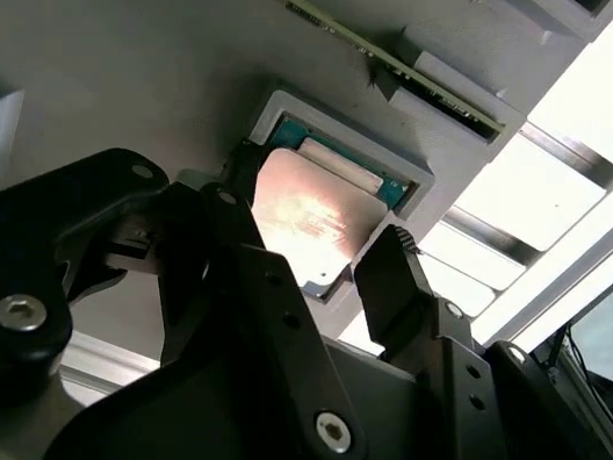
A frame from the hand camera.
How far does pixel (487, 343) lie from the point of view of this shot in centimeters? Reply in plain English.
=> The photo places pixel (487, 343) at a depth of 21.1 cm.
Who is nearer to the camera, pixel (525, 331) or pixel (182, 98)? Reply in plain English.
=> Comparing pixel (525, 331) and pixel (182, 98), the smaller distance from the camera belongs to pixel (182, 98).
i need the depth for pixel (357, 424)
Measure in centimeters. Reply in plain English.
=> The range from the camera to pixel (357, 424) is 6.6 cm.
